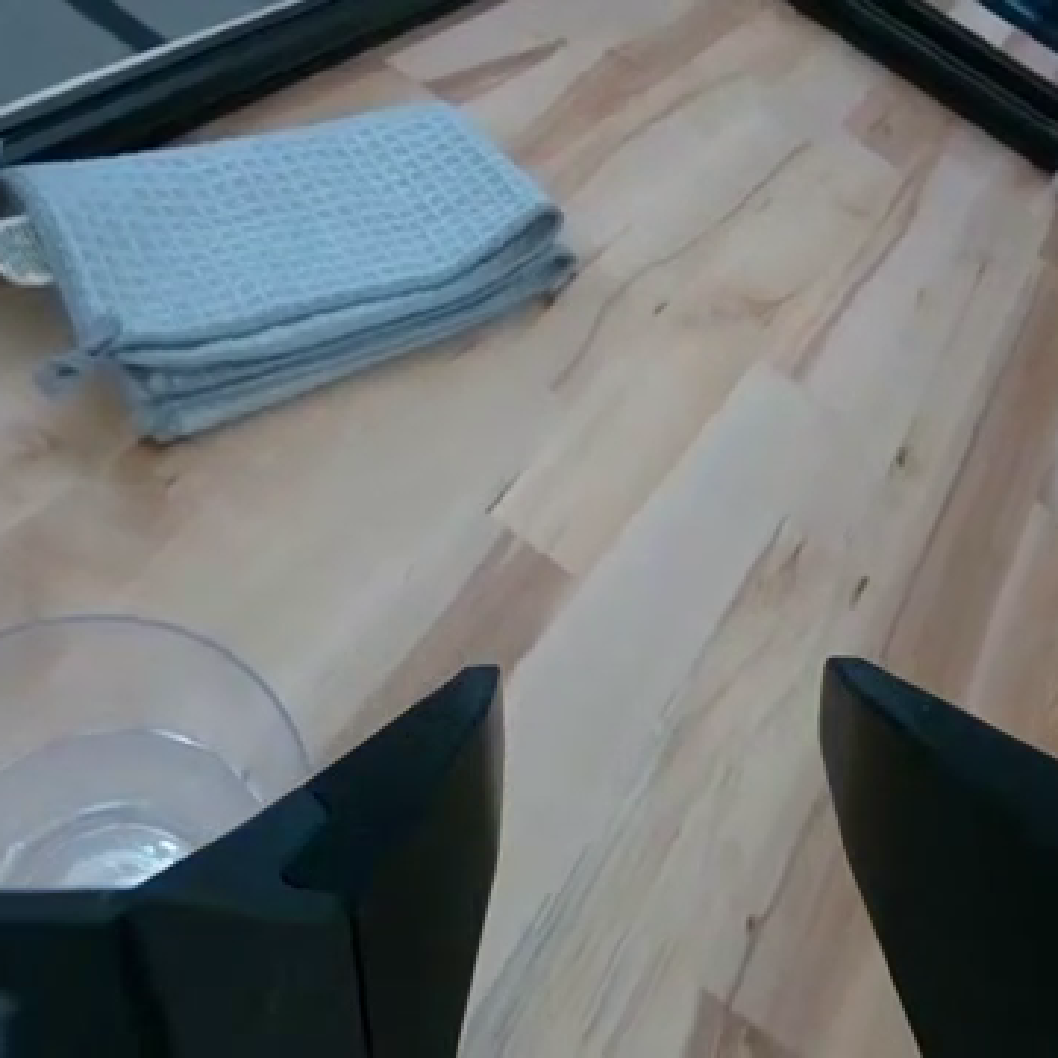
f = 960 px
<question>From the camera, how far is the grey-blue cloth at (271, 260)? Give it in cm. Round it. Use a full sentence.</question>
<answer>The grey-blue cloth at (271, 260) is at a depth of 32 centimetres.</answer>
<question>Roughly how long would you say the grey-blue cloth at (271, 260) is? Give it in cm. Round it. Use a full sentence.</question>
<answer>Measured end to end, the grey-blue cloth at (271, 260) is approximately 17 centimetres.</answer>
